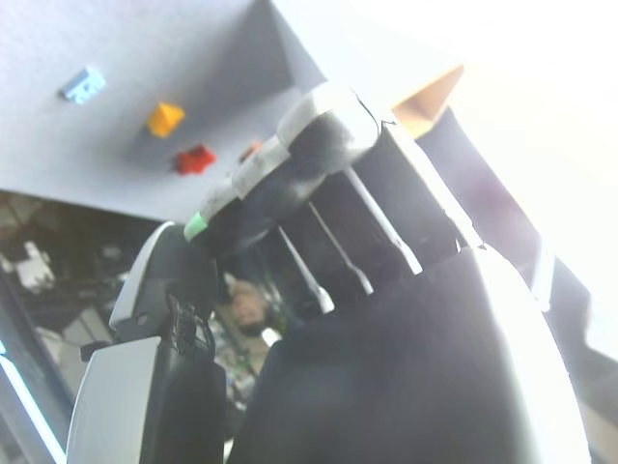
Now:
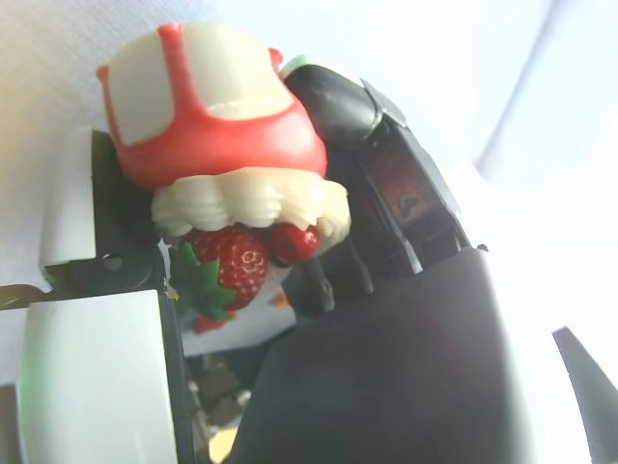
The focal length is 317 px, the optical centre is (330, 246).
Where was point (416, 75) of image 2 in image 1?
out of view
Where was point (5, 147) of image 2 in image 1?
out of view
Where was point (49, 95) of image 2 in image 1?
out of view
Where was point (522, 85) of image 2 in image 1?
out of view
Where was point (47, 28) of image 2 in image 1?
out of view
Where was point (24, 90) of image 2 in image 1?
out of view
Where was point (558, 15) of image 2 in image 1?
out of view
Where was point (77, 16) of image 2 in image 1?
out of view
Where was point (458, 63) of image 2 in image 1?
out of view
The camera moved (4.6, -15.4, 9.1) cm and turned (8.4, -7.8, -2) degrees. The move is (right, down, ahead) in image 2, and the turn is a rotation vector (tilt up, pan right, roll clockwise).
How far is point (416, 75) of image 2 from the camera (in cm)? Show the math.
Same point in image 1: out of view, so can't triangulate
Depth ≈ 21.8 cm
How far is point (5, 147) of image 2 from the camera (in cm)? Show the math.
Same point in image 1: out of view, so can't triangulate
Depth ≈ 12.4 cm
